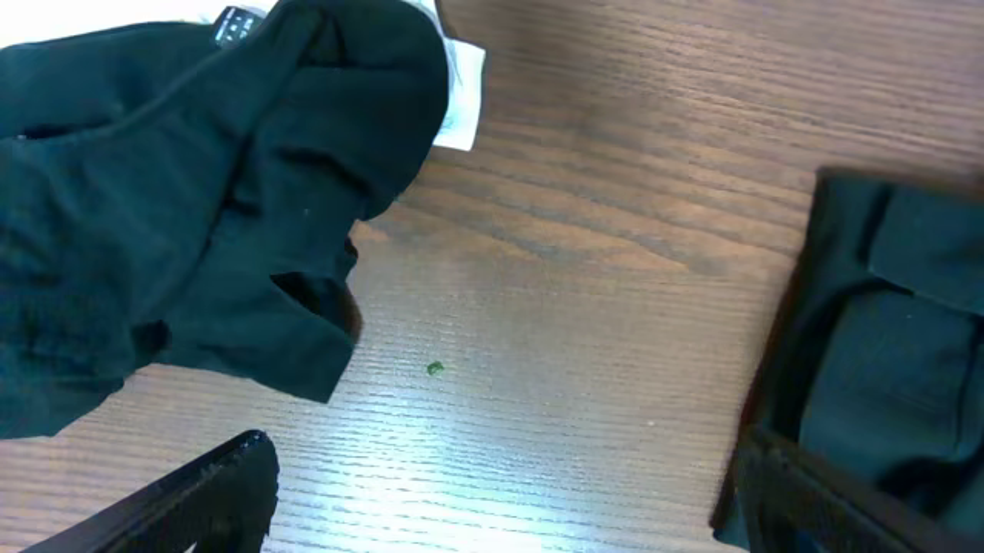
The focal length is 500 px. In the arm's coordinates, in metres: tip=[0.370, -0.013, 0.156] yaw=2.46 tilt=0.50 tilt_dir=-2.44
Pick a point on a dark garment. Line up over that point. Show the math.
Dark garment: pixel (869, 389)
Going straight down, the gripper lands at: (460, 353)
Error right in the picture ≈ 0.208 m
Error up in the picture ≈ -0.017 m
Picture right, in the arm's axes = (cos(yaw), sin(yaw)) = (cos(2.46), sin(2.46)) = (-0.777, 0.630)
Picture up, in the arm's axes = (-sin(yaw), cos(yaw)) = (-0.630, -0.777)
Move = error right · picture right + error up · picture up = 0.208 · (-0.777, 0.630) + (-0.017) · (-0.630, -0.777) = (-0.151, 0.144) m
New position = tip + move = (0.370, -0.013) + (-0.151, 0.144) = (0.219, 0.131) m
Length of the move = √((-0.151)² + 0.144²) = 0.209 m
Already lined up (within 0.02 m)? 0.209 ≥ 0.02, so no
